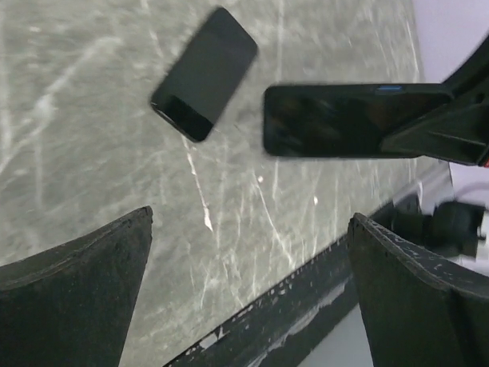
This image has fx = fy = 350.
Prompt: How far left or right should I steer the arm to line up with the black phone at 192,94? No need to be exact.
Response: Left 0.07 metres.

